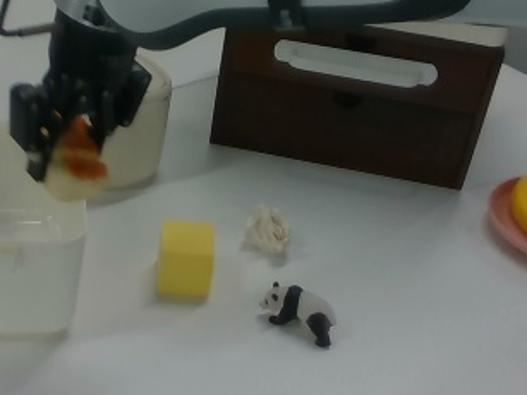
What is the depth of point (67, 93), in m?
0.894
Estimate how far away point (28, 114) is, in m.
0.877
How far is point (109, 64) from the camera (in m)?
0.864
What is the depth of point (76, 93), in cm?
89.9
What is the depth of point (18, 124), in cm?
89.8
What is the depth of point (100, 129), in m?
0.968
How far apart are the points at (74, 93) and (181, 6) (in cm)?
24.0
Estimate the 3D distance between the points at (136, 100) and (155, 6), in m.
0.281
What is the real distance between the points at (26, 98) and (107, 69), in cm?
7.2
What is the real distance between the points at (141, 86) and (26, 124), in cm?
12.4
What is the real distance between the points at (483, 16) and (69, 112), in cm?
38.3
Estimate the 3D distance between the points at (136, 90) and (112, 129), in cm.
4.4
